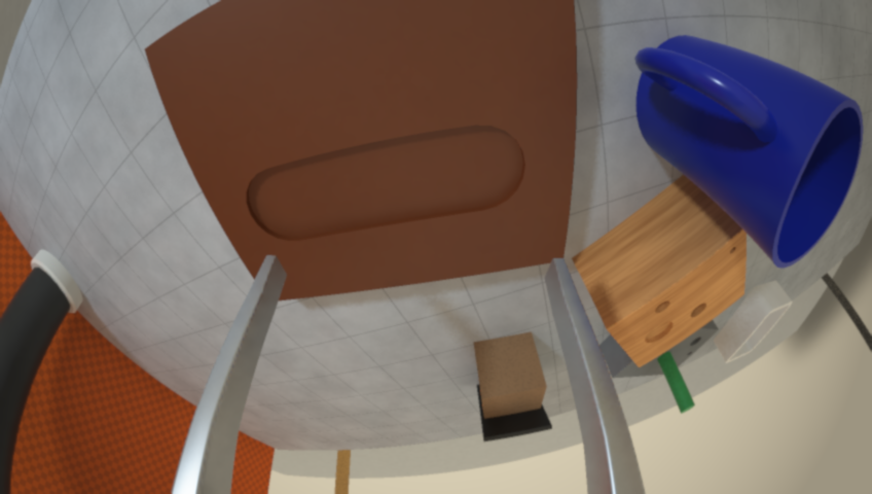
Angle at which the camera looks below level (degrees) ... 51
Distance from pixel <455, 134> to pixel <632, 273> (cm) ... 13
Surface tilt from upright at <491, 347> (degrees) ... 0
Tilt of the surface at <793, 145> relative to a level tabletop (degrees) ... 90
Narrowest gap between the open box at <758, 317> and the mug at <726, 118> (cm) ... 29
